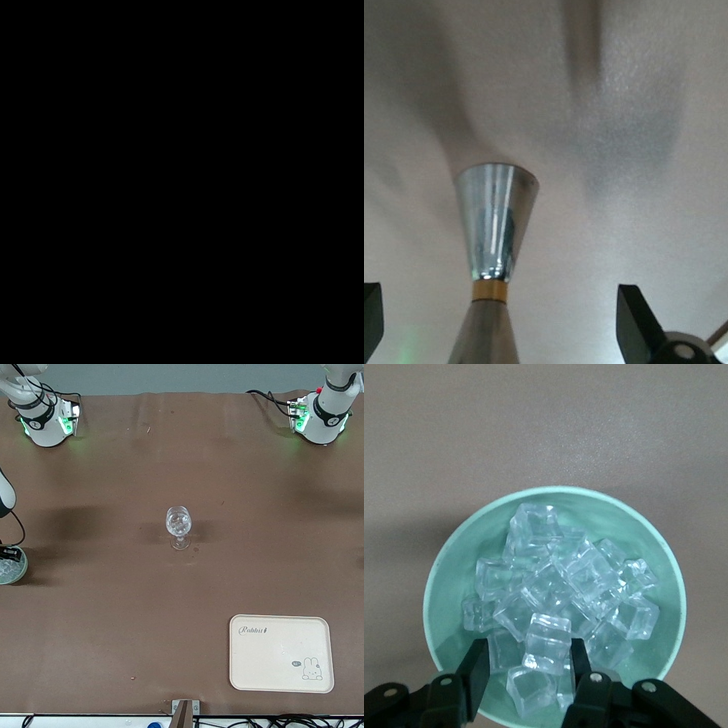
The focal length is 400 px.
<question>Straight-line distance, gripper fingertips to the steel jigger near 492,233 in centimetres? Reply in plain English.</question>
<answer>The steel jigger near 492,233 lies roughly 3.0cm from the fingertips.</answer>
